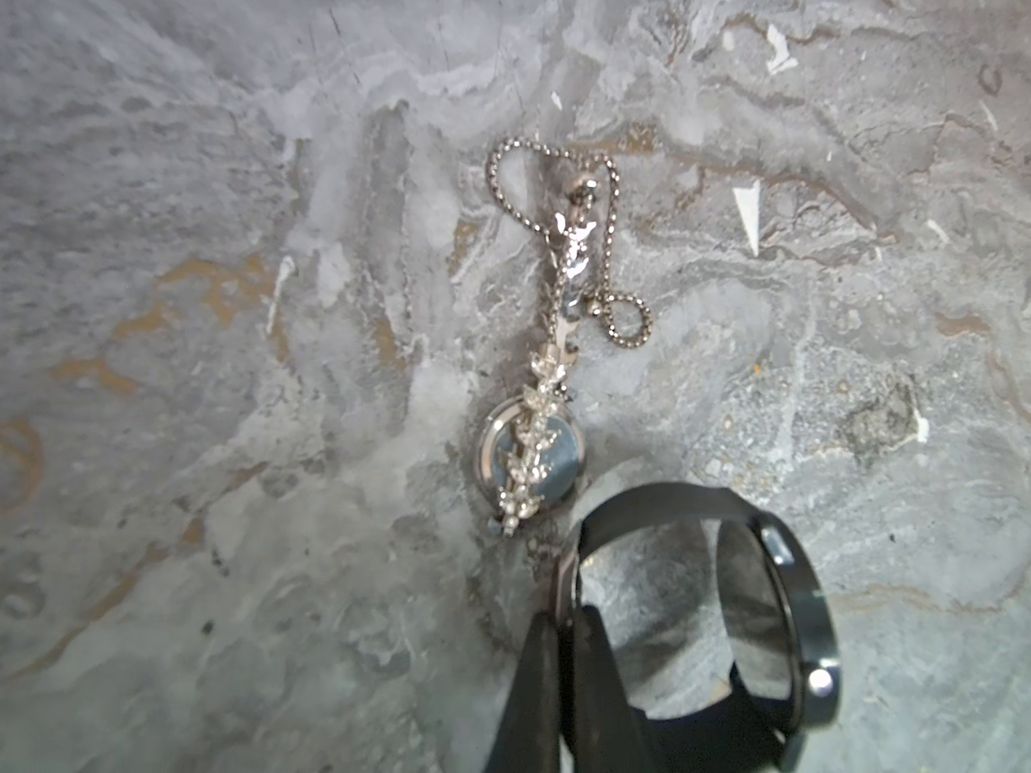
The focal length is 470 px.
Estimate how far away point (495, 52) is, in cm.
10.8
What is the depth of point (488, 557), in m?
0.103
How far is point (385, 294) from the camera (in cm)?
9.8
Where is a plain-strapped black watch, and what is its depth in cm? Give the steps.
Position in the image: (785, 676)
Endpoints: (530, 627), (832, 627)
Size in pixels = 832 - 530 = 302 px
True size ≈ 5.8 cm
Depth = focal length × true size / size in pixels = 470 × 5.8 / 302 = 9.0 cm
